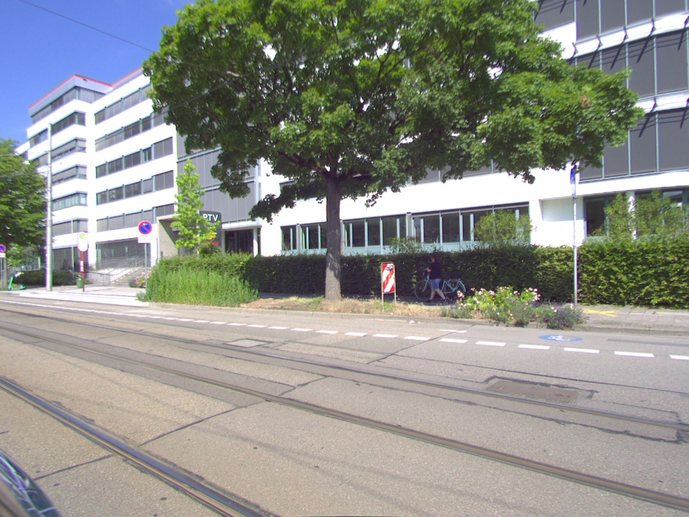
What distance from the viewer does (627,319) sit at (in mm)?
9248

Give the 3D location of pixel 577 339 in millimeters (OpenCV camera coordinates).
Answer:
(4131, 1388, 7536)

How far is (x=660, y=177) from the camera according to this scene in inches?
679

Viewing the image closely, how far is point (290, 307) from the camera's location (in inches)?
525

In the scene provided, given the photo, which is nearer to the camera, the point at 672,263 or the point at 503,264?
the point at 672,263

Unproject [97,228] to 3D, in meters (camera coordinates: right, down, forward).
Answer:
(-29.16, -3.48, 51.50)

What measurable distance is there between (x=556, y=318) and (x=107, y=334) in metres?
9.82

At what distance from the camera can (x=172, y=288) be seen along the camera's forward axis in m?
17.3

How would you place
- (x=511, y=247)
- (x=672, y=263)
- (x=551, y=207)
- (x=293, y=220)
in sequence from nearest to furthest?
(x=672, y=263) < (x=511, y=247) < (x=551, y=207) < (x=293, y=220)

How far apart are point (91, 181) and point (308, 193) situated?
46800 millimetres

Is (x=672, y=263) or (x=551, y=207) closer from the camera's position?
(x=672, y=263)

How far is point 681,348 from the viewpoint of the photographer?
21.1 ft

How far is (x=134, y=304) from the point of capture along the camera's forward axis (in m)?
18.3

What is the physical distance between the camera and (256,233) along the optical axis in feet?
111

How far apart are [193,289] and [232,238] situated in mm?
21440

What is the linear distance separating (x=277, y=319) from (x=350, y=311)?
2.00 metres

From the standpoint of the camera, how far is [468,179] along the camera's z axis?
22.4 m

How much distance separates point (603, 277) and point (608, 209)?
367 inches

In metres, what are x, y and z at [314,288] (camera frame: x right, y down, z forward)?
(-1.30, 1.25, 18.66)

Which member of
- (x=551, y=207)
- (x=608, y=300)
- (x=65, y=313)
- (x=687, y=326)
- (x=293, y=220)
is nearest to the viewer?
(x=687, y=326)

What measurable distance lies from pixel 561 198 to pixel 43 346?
20.5m

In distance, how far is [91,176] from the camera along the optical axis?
52.2 metres

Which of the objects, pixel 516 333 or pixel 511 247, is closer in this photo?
pixel 516 333
